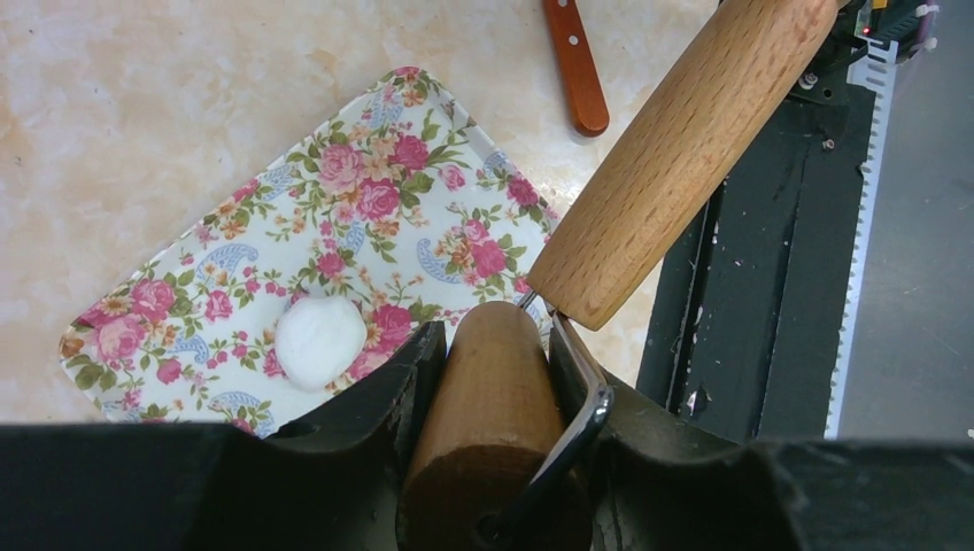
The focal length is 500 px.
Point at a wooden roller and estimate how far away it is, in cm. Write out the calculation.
Position in the image: (721, 91)
Edges: (642, 109), (726, 172)
Span in pixels = sqrt((726 - 642)^2 + (172 - 109)^2) = 105 px
Real span: about 2.4 cm
Depth = focal length * real span / span in pixels = 500 * 2.4 / 105 = 11.4 cm
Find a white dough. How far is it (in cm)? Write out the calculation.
Position in the image: (319, 339)
Edges: (280, 365), (357, 311)
Span in pixels = sqrt((357 - 280)^2 + (365 - 311)^2) = 94 px
Real span: about 5.7 cm
Depth = focal length * real span / span in pixels = 500 * 5.7 / 94 = 30.3 cm
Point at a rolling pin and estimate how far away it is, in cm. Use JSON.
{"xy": [495, 424], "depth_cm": 7.6}
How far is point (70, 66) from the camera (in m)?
0.33
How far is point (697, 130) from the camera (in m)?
0.11
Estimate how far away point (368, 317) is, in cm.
33.4
